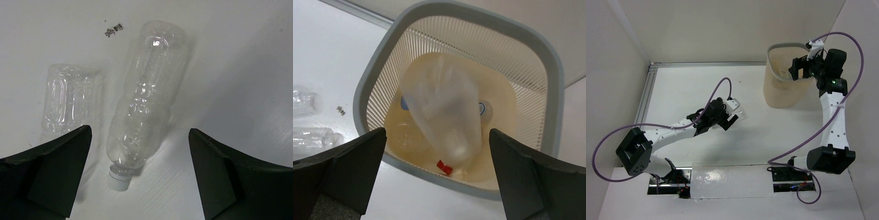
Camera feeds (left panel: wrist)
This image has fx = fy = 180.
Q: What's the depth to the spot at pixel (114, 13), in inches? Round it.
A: Roughly 11 in
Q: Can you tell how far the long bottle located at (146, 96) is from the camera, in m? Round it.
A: Roughly 0.26 m
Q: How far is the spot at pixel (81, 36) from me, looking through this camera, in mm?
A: Roughly 290 mm
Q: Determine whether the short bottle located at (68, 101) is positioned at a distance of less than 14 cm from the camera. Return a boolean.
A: False
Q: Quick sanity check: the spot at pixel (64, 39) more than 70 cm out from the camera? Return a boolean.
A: False
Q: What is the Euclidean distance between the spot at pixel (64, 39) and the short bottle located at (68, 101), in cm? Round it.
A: Roughly 10 cm
